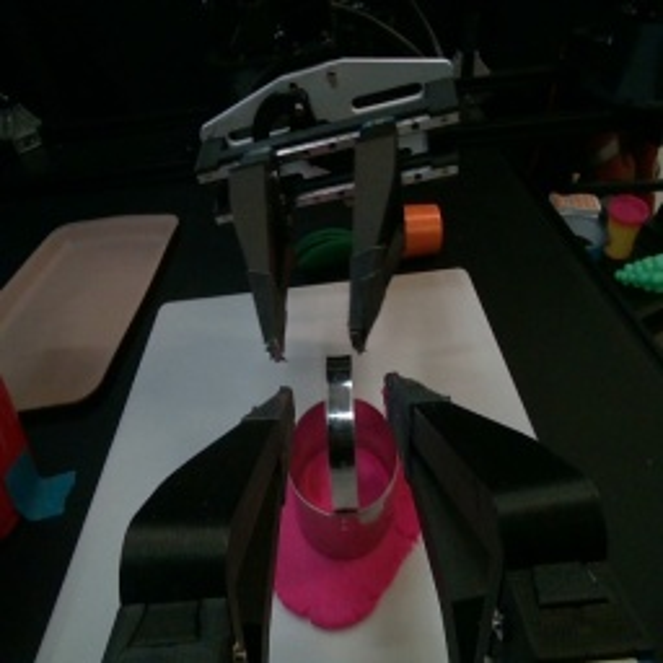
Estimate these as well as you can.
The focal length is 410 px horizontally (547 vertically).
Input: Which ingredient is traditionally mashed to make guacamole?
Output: Avocado
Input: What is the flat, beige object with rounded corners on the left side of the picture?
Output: It appears to be a shallow tray with a raised rim.
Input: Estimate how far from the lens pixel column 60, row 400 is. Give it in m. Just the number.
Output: 0.282
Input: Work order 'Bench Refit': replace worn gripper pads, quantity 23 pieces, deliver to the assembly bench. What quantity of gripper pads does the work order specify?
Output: 23 pieces
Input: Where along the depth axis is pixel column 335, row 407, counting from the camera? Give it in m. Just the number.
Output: 0.161
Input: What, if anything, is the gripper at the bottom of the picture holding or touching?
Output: A round metal cutter with a handle
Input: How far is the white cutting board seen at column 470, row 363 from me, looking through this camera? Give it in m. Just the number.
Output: 0.281
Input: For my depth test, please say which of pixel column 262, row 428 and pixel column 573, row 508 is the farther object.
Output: pixel column 262, row 428
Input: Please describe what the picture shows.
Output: Two robotic grippers face each other over a white board on a dark table, where a round metal cutter rests on a flattened piece of pink modelling compound, with a tray and colourful items nearby.
